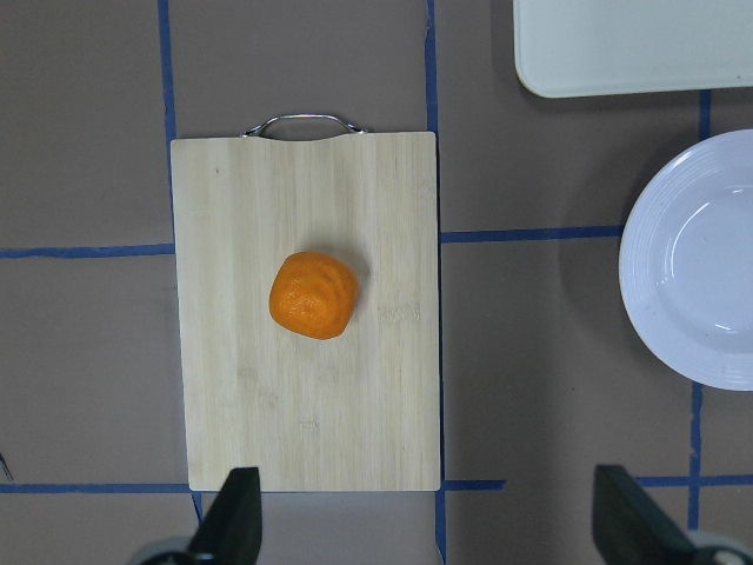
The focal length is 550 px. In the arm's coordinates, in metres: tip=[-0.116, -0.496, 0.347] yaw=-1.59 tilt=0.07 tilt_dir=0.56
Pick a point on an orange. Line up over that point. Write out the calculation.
Orange: pixel (314, 287)
Where the gripper would land: (411, 326)
Gap right in the picture ≈ -0.077 m
Gap up in the picture ≈ 0.042 m
Picture right, in the arm's axes = (cos(yaw), sin(yaw)) = (cos(-1.59), sin(-1.59)) = (-0.019, -1.000)
Picture up, in the arm's axes = (-sin(yaw), cos(yaw)) = (1.000, -0.019)
Move = gap right × picture right + gap up × picture up = -0.077 × (-0.019, -1.000) + 0.042 × (1.000, -0.019) = (0.043, 0.076) m
New position = tip + move = (-0.116, -0.496) + (0.043, 0.076) = (-0.073, -0.420) m
Length of the move = √(0.043² + 0.076²) = 0.087 m
Lined up to begin with (within 0.02 m)? 0.087 ≥ 0.02, so no
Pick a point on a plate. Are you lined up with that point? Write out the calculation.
Plate: pixel (686, 250)
Where the gripper would land: (411, 326)
Gap right in the picture ≈ 0.247 m
Gap up in the picture ≈ 0.067 m
Picture right, in the arm's axes = (cos(yaw), sin(yaw)) = (cos(-1.59), sin(-1.59)) = (-0.019, -1.000)
Picture up, in the arm's axes = (-sin(yaw), cos(yaw)) = (1.000, -0.019)
Move = gap right × picture right + gap up × picture up = 0.247 × (-0.019, -1.000) + 0.067 × (1.000, -0.019) = (0.062, -0.248) m
New position = tip + move = (-0.116, -0.496) + (0.062, -0.248) = (-0.054, -0.744) m
Length of the move = √(0.062² + (-0.248)²) = 0.256 m
Lined up (within 0.02 m)? 0.256 ≥ 0.02, so no
